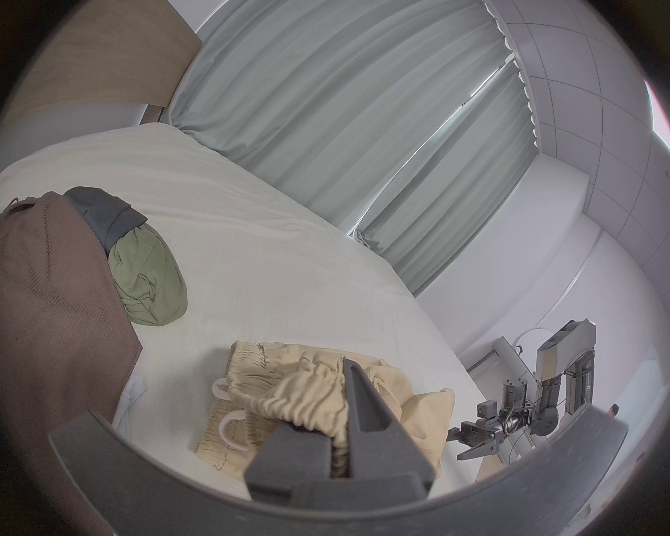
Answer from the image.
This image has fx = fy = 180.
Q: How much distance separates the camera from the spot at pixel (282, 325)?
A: The range from the camera to the spot at pixel (282, 325) is 29.8cm.
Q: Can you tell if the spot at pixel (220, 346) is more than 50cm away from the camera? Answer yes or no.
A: No.
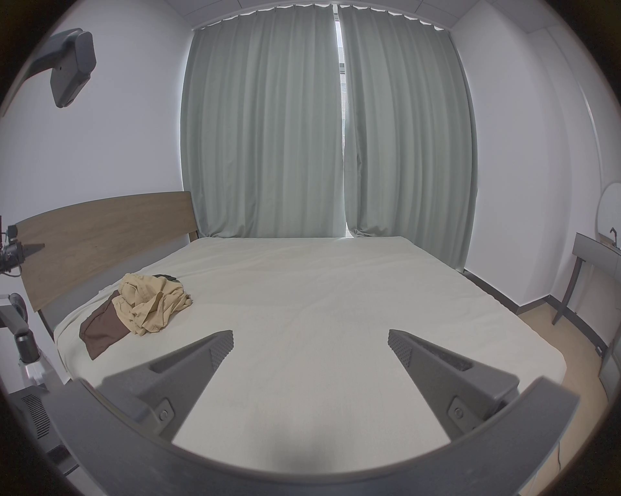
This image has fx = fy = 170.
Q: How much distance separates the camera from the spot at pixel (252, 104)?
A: The range from the camera to the spot at pixel (252, 104) is 111.0cm.
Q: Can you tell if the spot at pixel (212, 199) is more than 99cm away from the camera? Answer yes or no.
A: Yes.
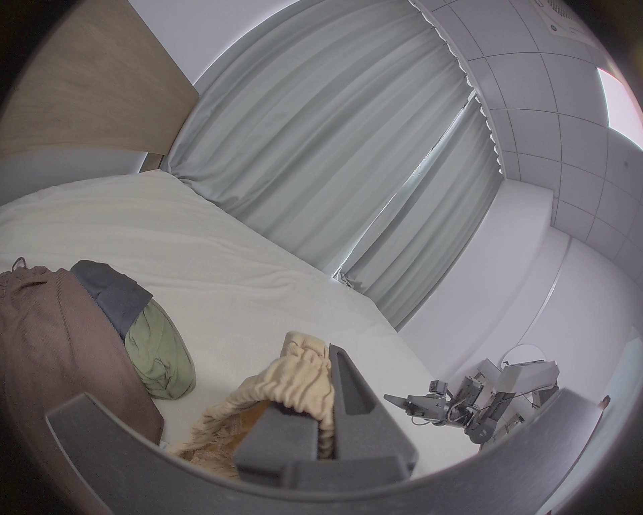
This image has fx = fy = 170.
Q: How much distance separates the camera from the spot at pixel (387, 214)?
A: The range from the camera to the spot at pixel (387, 214) is 132.4cm.
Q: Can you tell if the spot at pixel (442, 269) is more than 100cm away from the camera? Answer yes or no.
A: Yes.
